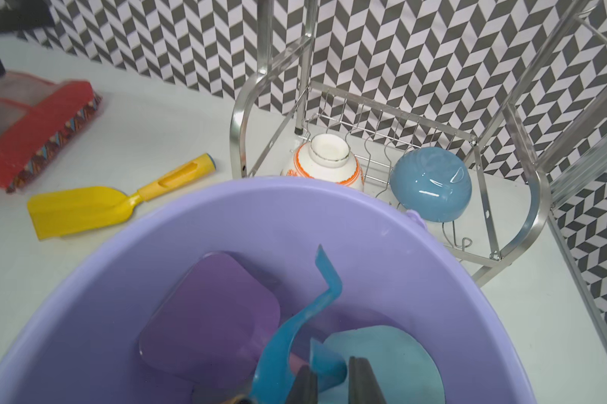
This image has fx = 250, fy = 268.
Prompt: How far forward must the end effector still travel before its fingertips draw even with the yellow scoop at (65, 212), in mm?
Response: 209 mm

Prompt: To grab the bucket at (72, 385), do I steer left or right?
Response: left

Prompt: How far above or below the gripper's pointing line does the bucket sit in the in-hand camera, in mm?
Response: down: 8 mm

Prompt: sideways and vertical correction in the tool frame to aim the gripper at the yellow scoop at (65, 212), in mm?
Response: left: 300 mm and down: 32 mm

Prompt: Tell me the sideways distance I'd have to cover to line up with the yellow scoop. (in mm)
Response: left: 300 mm

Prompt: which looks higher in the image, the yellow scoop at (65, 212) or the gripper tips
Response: the yellow scoop at (65, 212)

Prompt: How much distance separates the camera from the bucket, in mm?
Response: 99 mm

